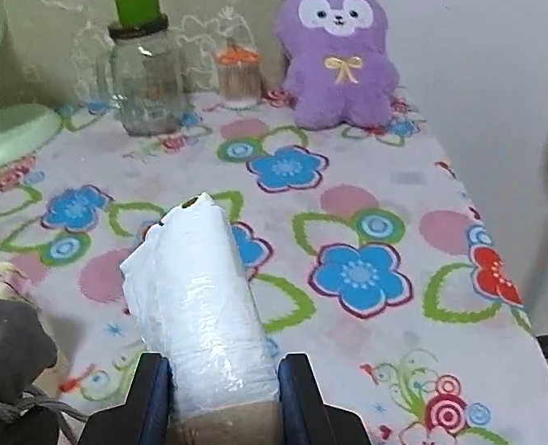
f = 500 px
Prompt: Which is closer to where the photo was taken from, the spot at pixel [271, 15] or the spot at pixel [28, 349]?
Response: The spot at pixel [28, 349] is nearer.

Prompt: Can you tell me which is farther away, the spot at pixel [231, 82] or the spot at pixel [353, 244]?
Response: My answer is the spot at pixel [231, 82].

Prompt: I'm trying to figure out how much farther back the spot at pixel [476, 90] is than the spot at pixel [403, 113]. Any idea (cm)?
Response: Around 9.6 cm, I think.

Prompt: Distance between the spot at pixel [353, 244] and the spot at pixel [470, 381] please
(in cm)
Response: The distance is about 15.7 cm.

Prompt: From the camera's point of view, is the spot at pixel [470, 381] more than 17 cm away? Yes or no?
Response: Yes.

